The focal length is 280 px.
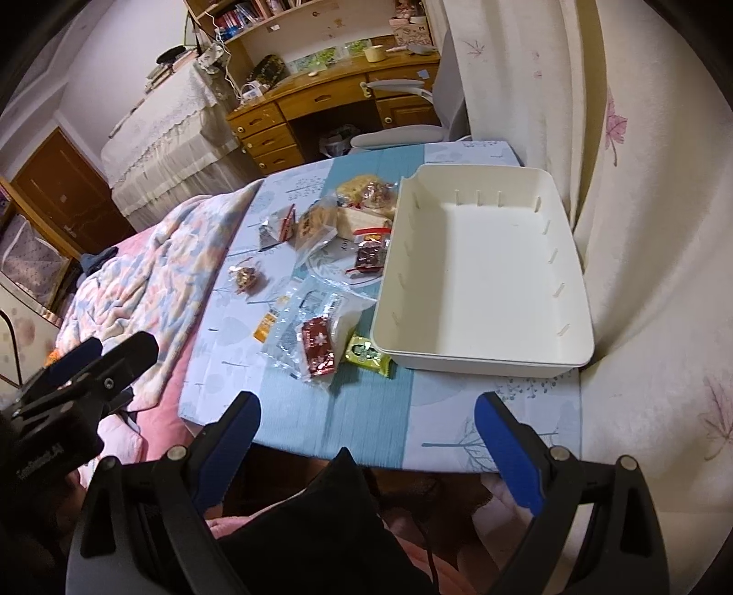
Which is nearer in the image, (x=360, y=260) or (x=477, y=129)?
(x=360, y=260)

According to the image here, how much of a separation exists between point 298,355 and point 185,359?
51.9 centimetres

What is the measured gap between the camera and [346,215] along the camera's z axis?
470 mm

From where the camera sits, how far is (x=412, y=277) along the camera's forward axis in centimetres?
40.7

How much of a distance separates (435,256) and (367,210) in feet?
0.486

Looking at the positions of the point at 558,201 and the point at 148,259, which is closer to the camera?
the point at 558,201

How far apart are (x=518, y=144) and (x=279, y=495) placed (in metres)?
1.370

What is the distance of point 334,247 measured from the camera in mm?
482

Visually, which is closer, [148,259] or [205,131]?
[148,259]

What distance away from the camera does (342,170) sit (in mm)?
594

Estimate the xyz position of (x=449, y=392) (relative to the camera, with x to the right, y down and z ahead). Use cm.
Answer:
(10.0, 9.5, 32.5)

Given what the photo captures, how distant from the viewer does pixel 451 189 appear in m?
0.422

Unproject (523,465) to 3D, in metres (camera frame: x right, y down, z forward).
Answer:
(0.049, 0.047, 0.069)

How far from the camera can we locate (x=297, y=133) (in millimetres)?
1304

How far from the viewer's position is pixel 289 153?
137.8cm

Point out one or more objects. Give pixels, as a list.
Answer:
- yellow-green packet [369,350]
- white tray [481,357]

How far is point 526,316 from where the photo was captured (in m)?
0.334

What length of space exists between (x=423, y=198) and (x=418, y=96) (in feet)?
3.232
